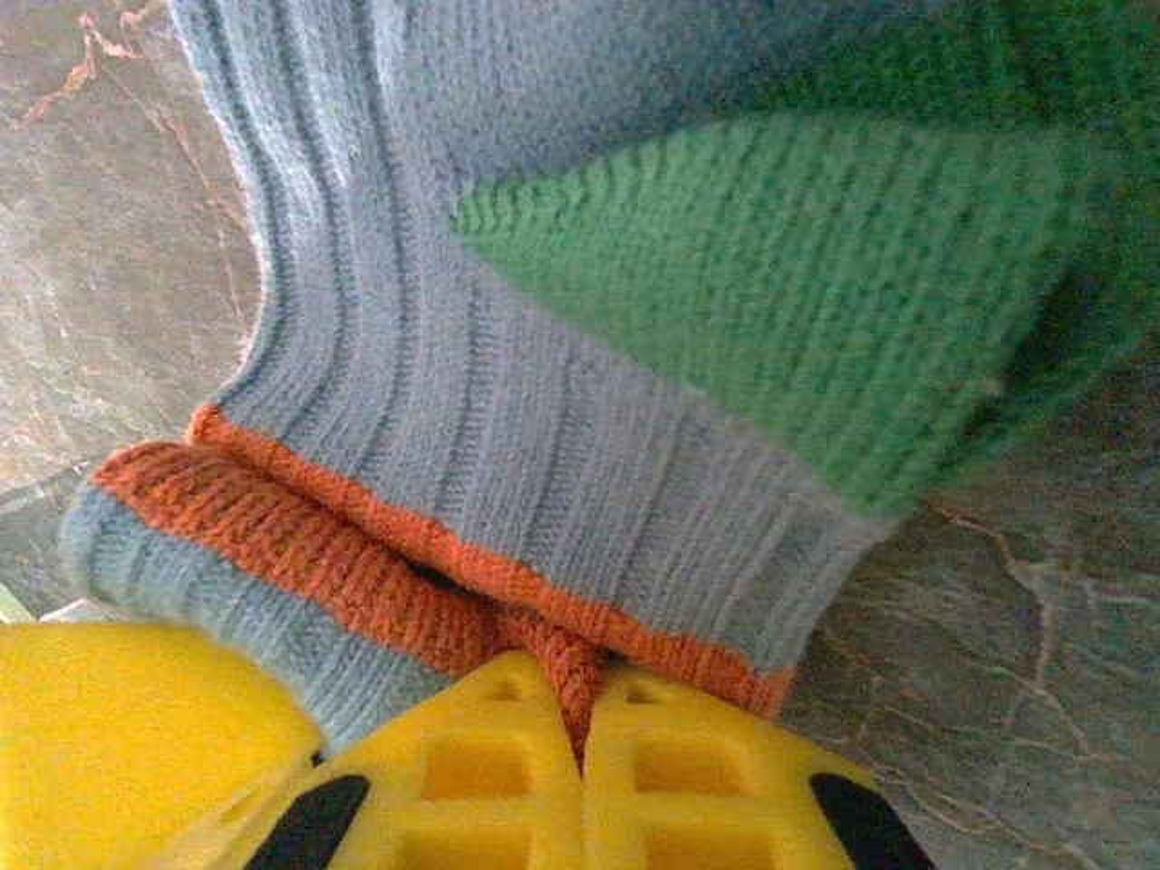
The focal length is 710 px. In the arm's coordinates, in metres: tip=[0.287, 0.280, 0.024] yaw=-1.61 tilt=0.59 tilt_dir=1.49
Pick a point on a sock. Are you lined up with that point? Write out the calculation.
Sock: at (417, 426)
Where the gripper would land: (623, 657)
Offset right in the picture ≈ -0.021 m
Offset up in the picture ≈ 0.035 m
Picture right, in the arm's axes = (cos(yaw), sin(yaw)) = (cos(-1.61), sin(-1.61)) = (-0.039, -0.999)
Picture up, in the arm's axes = (-sin(yaw), cos(yaw)) = (0.999, -0.039)
Move = offset right × picture right + offset up × picture up = -0.021 × (-0.039, -0.999) + 0.035 × (0.999, -0.039) = (0.036, 0.020) m
Goal = tip + move = (0.287, 0.280) + (0.036, 0.020) = (0.323, 0.300) m
Length of the move = √(0.036² + 0.020²) = 0.041 m
Lined up (within 0.02 m)? 0.041 ≥ 0.02, so no
